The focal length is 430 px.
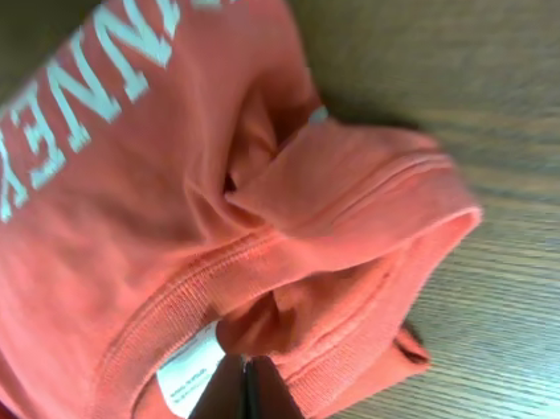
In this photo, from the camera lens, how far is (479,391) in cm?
16.2

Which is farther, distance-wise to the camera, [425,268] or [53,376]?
[53,376]

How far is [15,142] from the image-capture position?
195 mm

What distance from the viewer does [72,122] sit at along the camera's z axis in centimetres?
18.7

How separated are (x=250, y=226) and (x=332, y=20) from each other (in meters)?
0.08

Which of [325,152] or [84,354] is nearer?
[325,152]

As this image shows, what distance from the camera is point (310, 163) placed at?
0.15 m

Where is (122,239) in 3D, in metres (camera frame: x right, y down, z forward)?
(-0.061, 0.012, 0.162)

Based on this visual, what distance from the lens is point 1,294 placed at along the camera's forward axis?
0.638 ft

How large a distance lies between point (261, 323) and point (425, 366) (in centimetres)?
6.4

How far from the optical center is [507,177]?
15.3 centimetres

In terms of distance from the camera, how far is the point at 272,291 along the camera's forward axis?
15.8 cm

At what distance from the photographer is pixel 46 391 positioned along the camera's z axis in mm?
194

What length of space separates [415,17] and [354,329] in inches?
4.40

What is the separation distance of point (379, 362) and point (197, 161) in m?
0.10

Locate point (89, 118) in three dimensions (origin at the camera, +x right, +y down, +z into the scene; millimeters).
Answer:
(-85, -41, 185)
